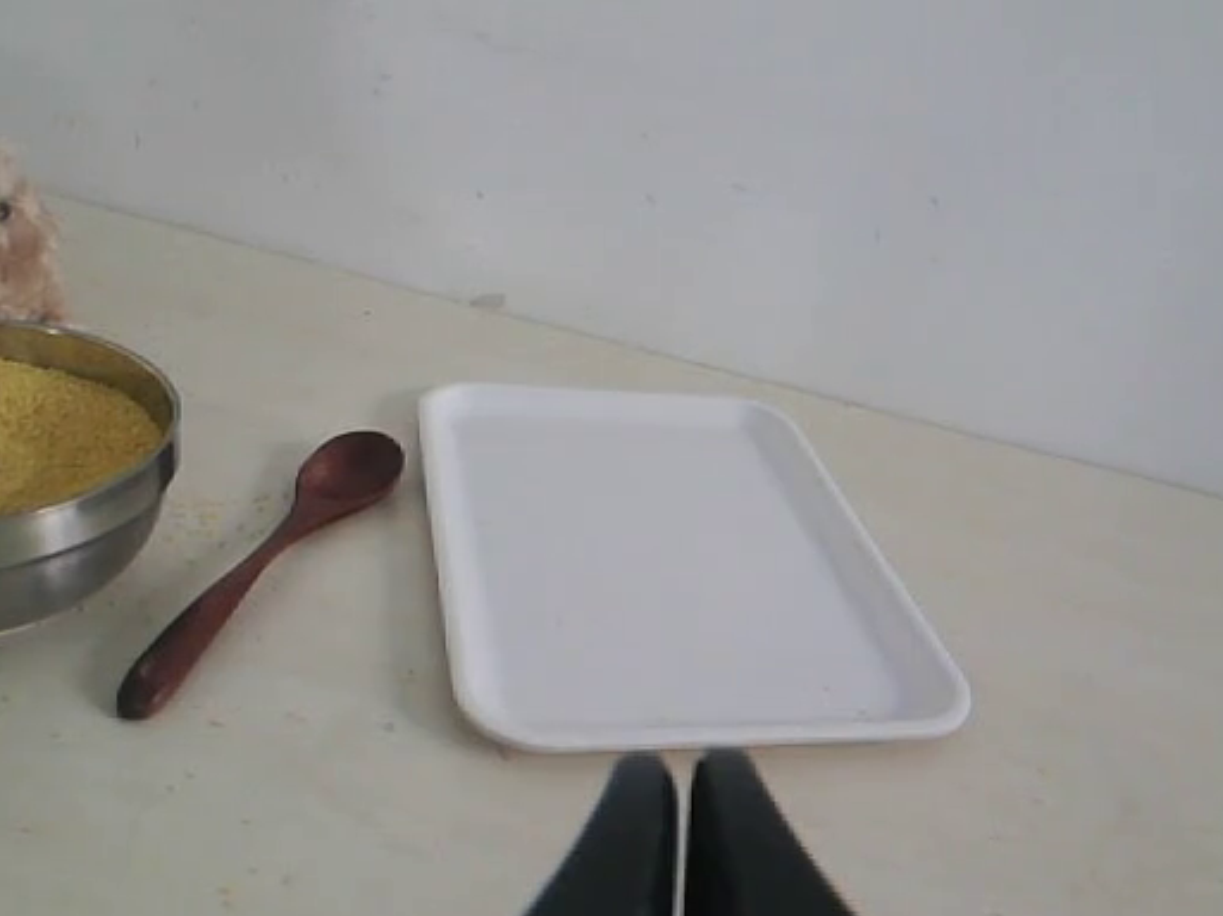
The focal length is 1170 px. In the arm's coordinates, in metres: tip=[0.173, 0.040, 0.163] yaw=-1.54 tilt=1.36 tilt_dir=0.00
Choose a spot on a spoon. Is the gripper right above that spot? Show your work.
Spoon: at (258, 568)
Spot straight below the gripper: below the picture
Gap right in the picture ≈ -0.129 m
Gap up in the picture ≈ 0.274 m
Picture right, in the arm's axes = (cos(yaw), sin(yaw)) = (cos(-1.54), sin(-1.54)) = (0.031, -1.000)
Picture up, in the arm's axes = (-sin(yaw), cos(yaw)) = (1.000, 0.031)
Move = gap right · picture right + gap up · picture up = -0.129 · (0.031, -1.000) + 0.274 · (1.000, 0.031) = (0.270, 0.137) m
Target = tip + move = (0.173, 0.040) + (0.270, 0.137) = (0.443, 0.177) m
Distance to move = √(0.270² + 0.137²) = 0.303 m
Lined up (within 0.02 m)? 0.303 ≥ 0.02, so no
